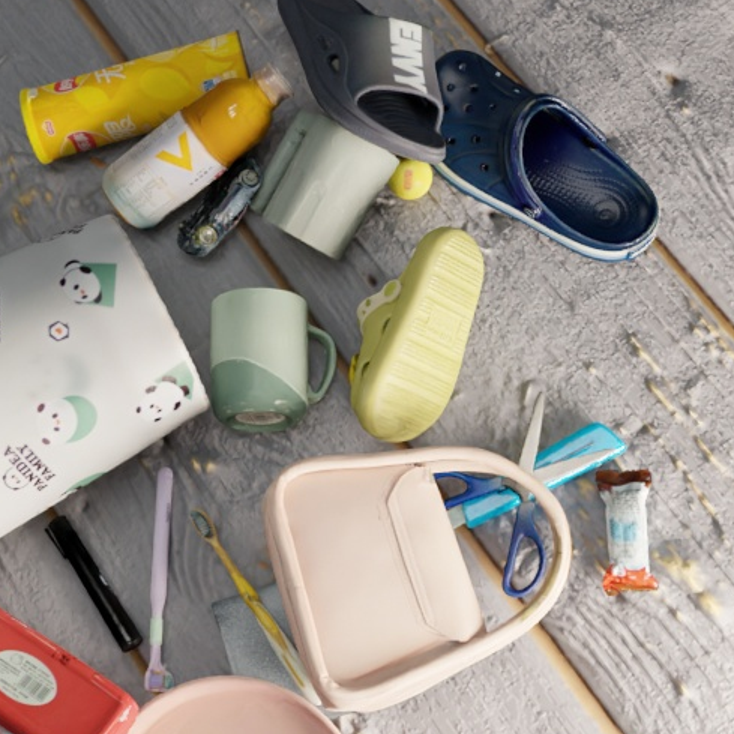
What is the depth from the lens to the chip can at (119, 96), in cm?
128.0
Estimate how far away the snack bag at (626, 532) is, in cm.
110.3
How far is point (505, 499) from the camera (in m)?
1.111
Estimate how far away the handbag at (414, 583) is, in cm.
107.7
